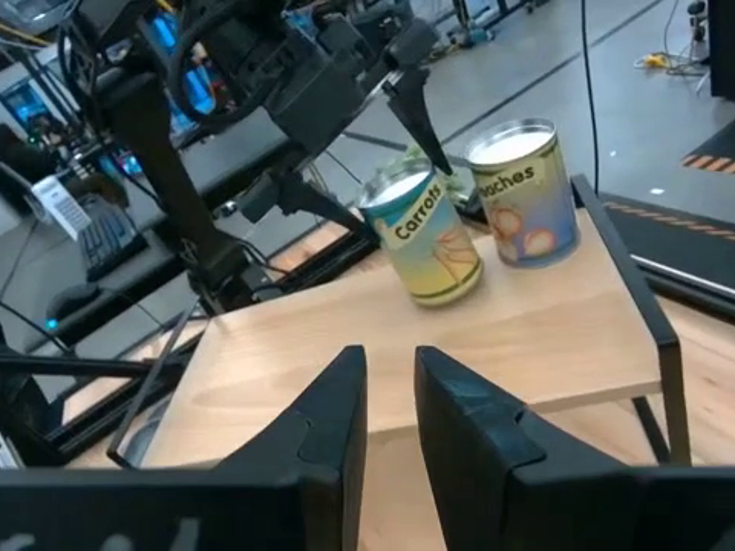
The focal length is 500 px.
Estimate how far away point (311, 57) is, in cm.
31.0
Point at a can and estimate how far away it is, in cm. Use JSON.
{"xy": [405, 204], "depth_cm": 36.3}
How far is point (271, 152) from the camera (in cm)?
108.2
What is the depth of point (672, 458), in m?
0.32
